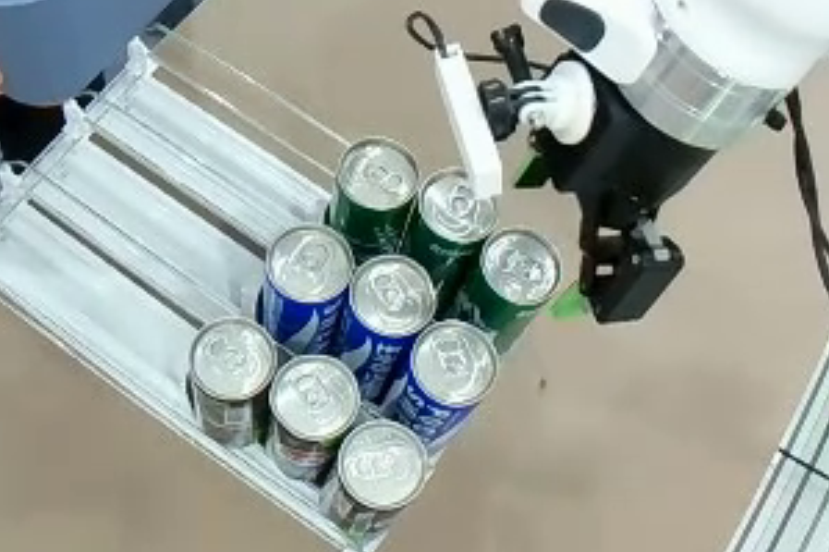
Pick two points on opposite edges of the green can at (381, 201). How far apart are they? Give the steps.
Real size ≈ 4.7 cm
Edges: (336, 191), (411, 209)
Apparent size = √((411 - 336)² + (209 - 191)²) = 77 px
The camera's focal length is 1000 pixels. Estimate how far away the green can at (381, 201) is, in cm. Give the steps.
Distance from the camera = focal length · real size / apparent size = 1000 · 4.7 / 77 = 61.0 cm
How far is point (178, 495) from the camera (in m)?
0.667
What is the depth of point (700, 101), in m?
0.408
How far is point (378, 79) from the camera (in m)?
0.803
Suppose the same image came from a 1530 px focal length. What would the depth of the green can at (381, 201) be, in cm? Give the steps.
Distance from the camera = focal length · real size / apparent size = 1530 · 4.7 / 77 = 93.4 cm
